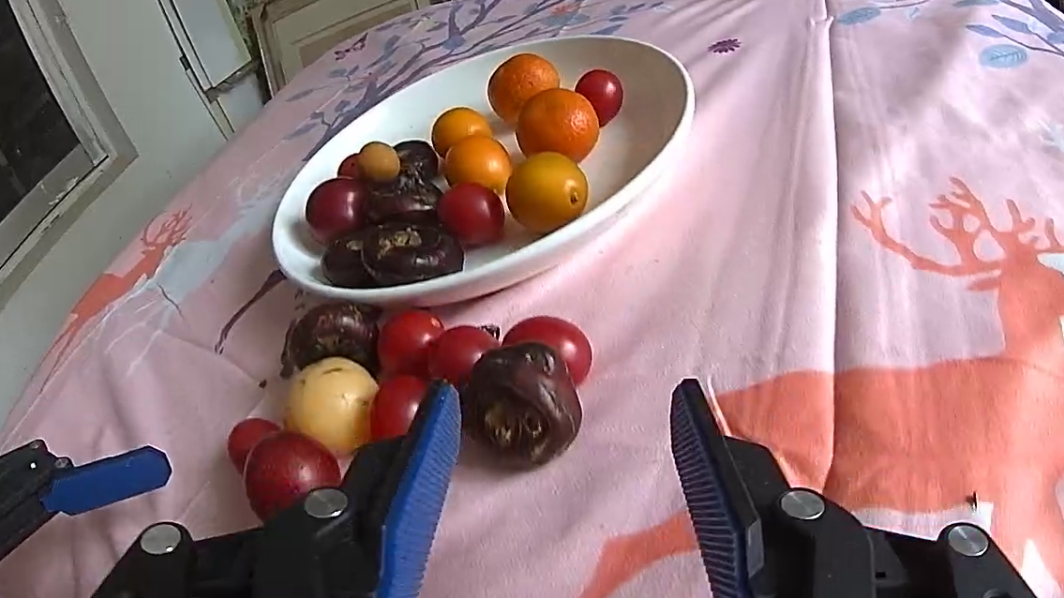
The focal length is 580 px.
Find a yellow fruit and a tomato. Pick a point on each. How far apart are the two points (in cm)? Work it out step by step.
Yellow fruit: pixel (550, 187), depth ≈ 25.5 cm
Tomato: pixel (550, 331), depth ≈ 20.3 cm
Offset across the image ≈ 5.6 cm
Depth offset = 25.5 − 20.3 = 5.2 cm
Total distance = √(offset across the image² + depth offset²) = √(5.6² + 5.2²) = 7.6 cm
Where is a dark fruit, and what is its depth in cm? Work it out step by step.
Location: (518, 403)
Edges: (499, 348), (538, 465)
Apparent span = √((538 − 499)² + (465 − 348)²) = 123 px
True span ≈ 4.0 cm
Depth = focal length × true span / apparent span = 580 × 4.0 / 123 = 18.9 cm
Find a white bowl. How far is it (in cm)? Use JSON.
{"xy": [659, 111], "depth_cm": 31.6}
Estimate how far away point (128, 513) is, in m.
0.206
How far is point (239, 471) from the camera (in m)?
0.202
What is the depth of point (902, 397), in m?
0.160
